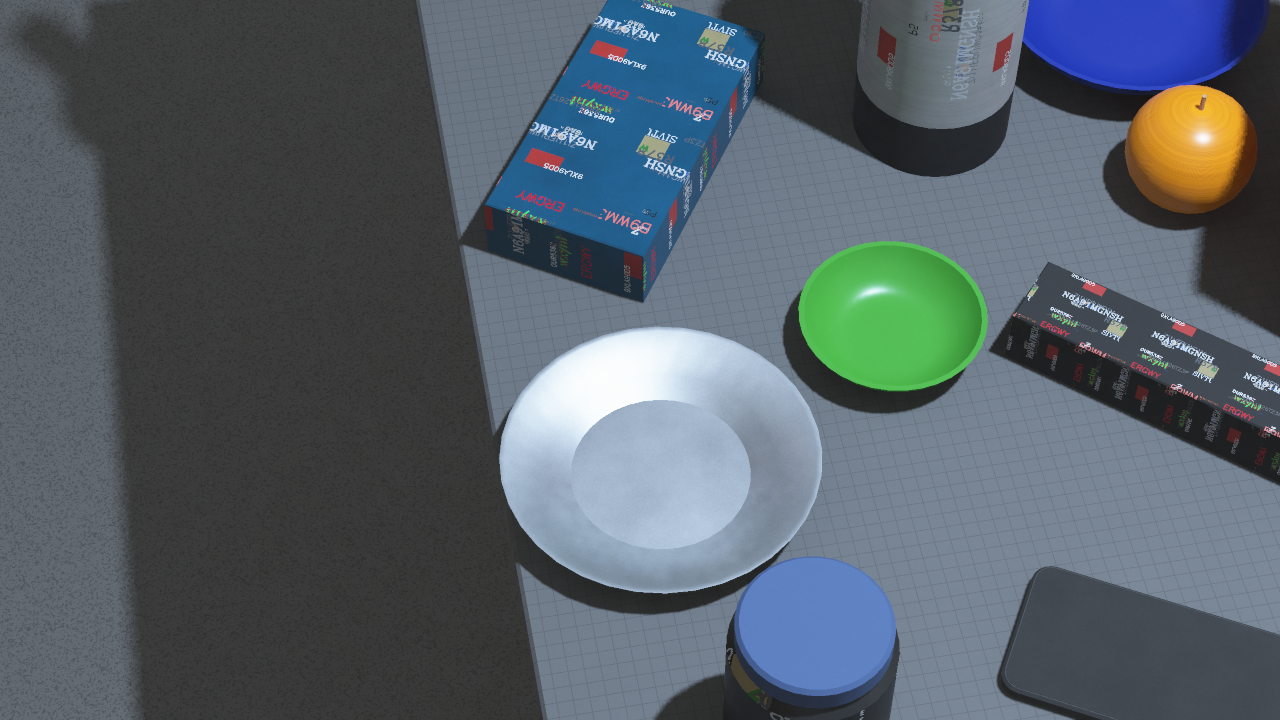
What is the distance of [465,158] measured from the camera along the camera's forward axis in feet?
4.683

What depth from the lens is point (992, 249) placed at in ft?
4.550

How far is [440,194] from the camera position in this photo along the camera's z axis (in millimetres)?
2345

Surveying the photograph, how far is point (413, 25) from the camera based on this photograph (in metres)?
2.473

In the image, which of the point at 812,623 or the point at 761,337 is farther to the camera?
the point at 761,337

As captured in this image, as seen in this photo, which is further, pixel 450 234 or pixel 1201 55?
pixel 450 234

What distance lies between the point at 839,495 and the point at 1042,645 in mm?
132

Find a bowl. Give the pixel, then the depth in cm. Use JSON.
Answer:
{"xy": [893, 316], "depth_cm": 135.5}

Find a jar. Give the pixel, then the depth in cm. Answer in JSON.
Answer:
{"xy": [811, 645], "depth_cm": 111.4}

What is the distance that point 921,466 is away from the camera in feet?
4.271

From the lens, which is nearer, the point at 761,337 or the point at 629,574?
the point at 629,574

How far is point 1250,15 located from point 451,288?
3.215ft

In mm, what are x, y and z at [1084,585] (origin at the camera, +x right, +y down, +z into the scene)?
(218, 111, 1250)

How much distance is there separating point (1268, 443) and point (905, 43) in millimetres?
280

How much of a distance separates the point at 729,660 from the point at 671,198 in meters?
0.315

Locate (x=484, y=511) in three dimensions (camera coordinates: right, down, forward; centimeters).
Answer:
(-13.1, 12.7, 213.7)

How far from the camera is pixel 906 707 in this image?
1.219 m

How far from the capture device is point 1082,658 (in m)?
1.225

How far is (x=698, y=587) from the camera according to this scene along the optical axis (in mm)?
1236
